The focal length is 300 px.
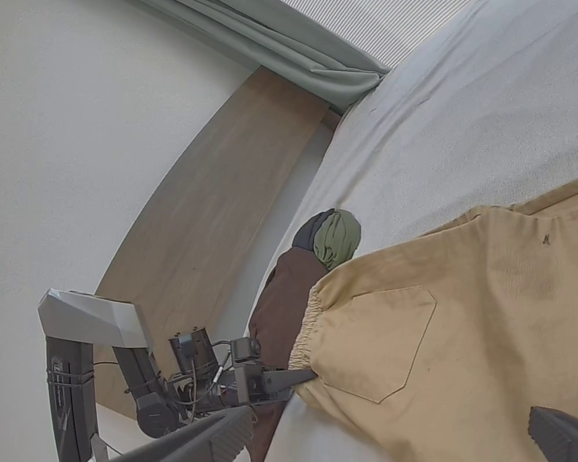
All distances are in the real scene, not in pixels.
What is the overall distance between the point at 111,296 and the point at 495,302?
1.054 m

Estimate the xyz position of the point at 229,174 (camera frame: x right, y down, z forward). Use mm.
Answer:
(-228, -212, 1180)

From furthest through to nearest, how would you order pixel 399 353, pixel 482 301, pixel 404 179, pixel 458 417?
pixel 404 179 → pixel 399 353 → pixel 482 301 → pixel 458 417

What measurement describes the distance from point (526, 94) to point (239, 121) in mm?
1140

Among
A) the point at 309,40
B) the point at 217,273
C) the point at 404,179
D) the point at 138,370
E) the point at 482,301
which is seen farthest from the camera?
the point at 309,40

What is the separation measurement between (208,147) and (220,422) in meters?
1.208

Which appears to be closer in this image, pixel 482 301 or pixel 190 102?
pixel 482 301

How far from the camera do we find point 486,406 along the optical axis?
14.8cm

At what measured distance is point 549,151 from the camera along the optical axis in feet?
0.685

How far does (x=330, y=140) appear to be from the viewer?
1397 mm

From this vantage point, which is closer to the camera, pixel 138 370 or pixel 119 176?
pixel 138 370

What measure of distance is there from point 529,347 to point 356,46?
1.484 meters

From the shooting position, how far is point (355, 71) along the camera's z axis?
1.205 metres

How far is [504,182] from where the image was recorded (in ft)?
0.815

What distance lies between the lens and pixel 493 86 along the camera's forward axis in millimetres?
360

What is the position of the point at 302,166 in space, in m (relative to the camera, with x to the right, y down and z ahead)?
(0.050, -0.277, 1.302)

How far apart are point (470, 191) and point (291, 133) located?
44.04 inches

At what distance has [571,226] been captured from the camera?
0.514 ft

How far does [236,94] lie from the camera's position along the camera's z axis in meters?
1.307

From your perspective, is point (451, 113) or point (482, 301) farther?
point (451, 113)

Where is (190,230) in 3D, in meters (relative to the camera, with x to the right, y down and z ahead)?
(-0.341, -0.005, 1.069)

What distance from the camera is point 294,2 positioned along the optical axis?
1215mm

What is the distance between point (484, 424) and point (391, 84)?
106.7 cm
